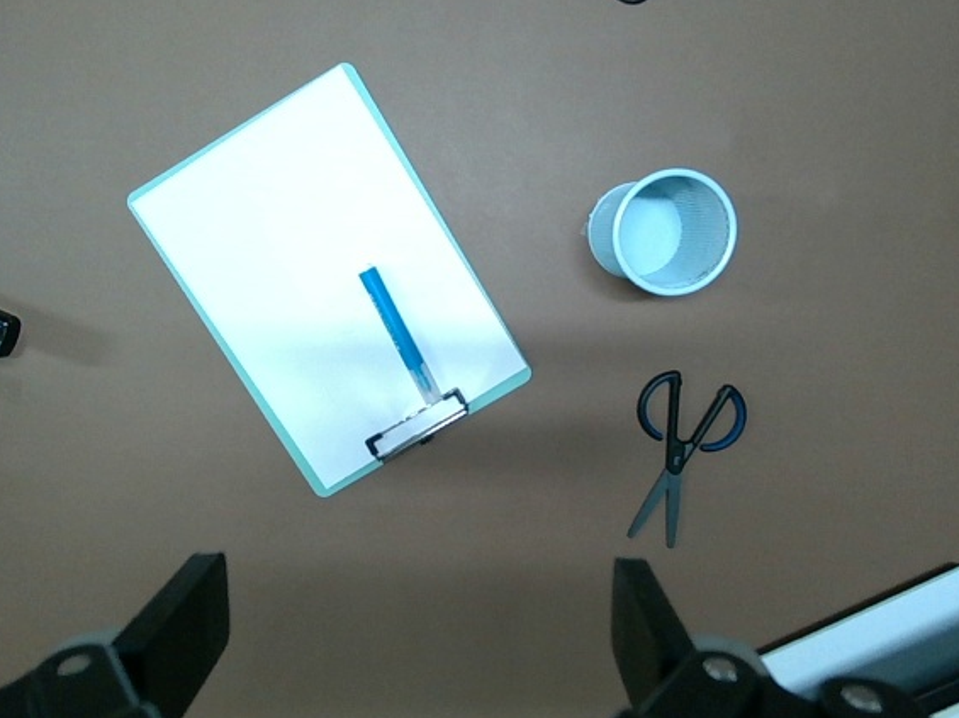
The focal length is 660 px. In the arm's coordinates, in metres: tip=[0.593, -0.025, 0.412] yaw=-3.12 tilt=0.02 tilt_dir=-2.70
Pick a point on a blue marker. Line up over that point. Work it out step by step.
Blue marker: pixel (396, 330)
Spot straight below the gripper: (445, 353)
Gap right in the image ≈ -0.041 m
Gap up in the image ≈ 0.022 m
Image right, in the arm's axes = (cos(yaw), sin(yaw)) = (cos(-3.12), sin(-3.12)) = (-1.000, -0.022)
Image up, in the arm's axes = (-sin(yaw), cos(yaw)) = (0.022, -1.000)
Move = gap right * image right + gap up * image up = -0.041 * (-1.000, -0.022) + 0.022 * (0.022, -1.000) = (0.041, -0.021) m
Target = tip + move = (0.593, -0.025) + (0.041, -0.021) = (0.634, -0.046) m
Distance to move = sqrt(0.041^2 + (-0.021)^2) = 0.046 m
Already lined up (within 0.02 m)? 0.046 >= 0.02, so no
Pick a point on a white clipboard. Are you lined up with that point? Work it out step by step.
White clipboard: pixel (272, 248)
Spot straight below the gripper: (445, 353)
Gap right in the image ≈ -0.145 m
Gap up in the image ≈ 0.091 m
Image right, in the arm's axes = (cos(yaw), sin(yaw)) = (cos(-3.12), sin(-3.12)) = (-1.000, -0.022)
Image up, in the arm's axes = (-sin(yaw), cos(yaw)) = (0.022, -1.000)
Move = gap right * image right + gap up * image up = -0.145 * (-1.000, -0.022) + 0.091 * (0.022, -1.000) = (0.147, -0.088) m
Target = tip + move = (0.593, -0.025) + (0.147, -0.088) = (0.740, -0.113) m
Distance to move = sqrt(0.147^2 + (-0.088)^2) = 0.171 m
Lined up (within 0.02 m)? 0.171 >= 0.02, so no
